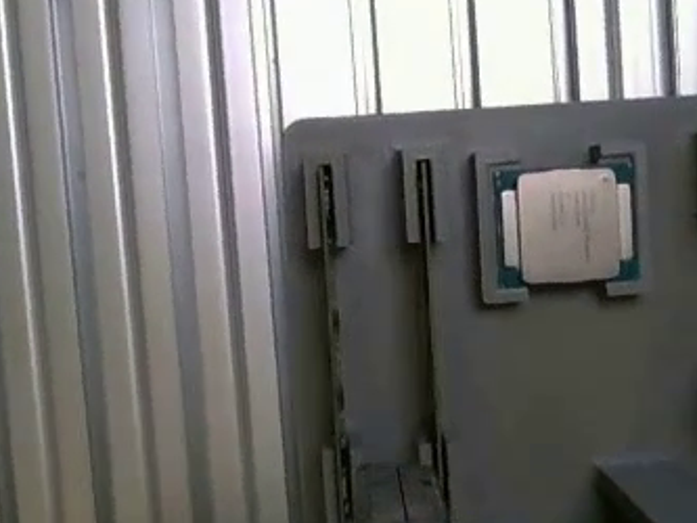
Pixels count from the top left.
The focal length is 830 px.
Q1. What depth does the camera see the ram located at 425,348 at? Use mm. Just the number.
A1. 327

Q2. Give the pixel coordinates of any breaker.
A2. No breaker visible

